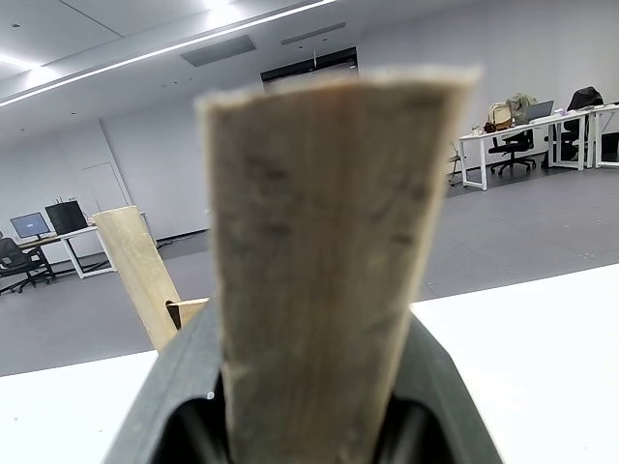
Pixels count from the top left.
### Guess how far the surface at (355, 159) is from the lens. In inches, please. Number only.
4.1

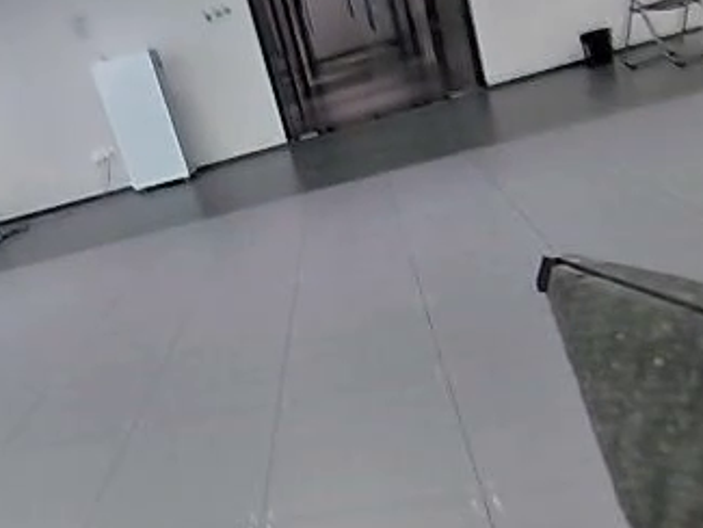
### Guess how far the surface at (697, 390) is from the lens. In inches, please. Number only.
3.2

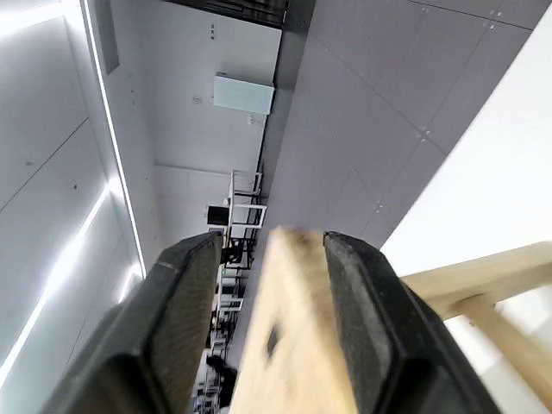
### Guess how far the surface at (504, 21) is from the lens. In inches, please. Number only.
33.6

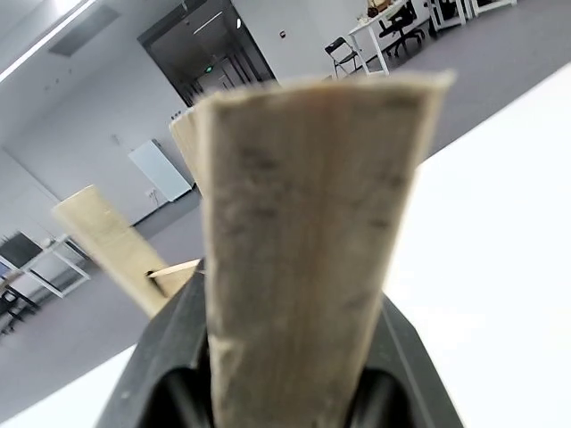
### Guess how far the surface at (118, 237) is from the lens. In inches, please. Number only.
9.9

